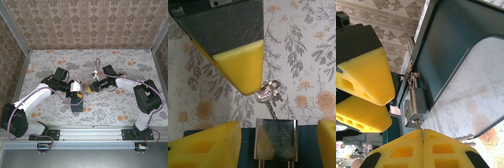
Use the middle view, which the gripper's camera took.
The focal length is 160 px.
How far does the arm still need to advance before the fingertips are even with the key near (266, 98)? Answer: 0.033 meters.
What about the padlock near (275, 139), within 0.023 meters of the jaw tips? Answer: Yes.
